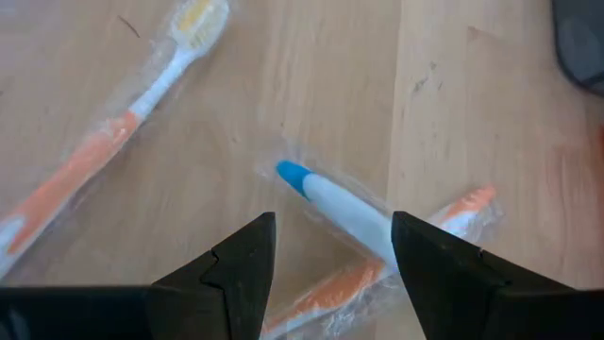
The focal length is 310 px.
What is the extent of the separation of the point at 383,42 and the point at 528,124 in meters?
0.11

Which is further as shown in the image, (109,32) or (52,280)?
(109,32)

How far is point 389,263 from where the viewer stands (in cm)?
12.7

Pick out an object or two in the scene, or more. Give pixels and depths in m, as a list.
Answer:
- blue-tipped toothbrush (341, 208): 0.125 m

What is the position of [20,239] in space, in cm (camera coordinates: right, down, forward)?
(-9.5, 2.3, 10.2)

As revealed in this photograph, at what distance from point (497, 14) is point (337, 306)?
0.23 m

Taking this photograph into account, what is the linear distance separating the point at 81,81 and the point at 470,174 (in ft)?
0.63

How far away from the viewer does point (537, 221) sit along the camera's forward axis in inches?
6.72

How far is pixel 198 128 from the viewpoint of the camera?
5.24 inches

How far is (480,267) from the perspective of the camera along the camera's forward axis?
0.07 m

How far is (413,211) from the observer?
0.495 feet

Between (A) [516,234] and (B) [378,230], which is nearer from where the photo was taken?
(B) [378,230]

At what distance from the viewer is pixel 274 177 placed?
136 millimetres

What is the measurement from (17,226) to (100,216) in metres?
0.02

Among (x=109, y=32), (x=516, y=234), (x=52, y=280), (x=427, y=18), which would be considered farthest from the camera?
(x=427, y=18)

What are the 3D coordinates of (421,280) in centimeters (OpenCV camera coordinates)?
(3.3, 3.0, 8.4)

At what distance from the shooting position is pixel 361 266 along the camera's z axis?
0.13m

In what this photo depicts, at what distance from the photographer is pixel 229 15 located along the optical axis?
0.505 feet
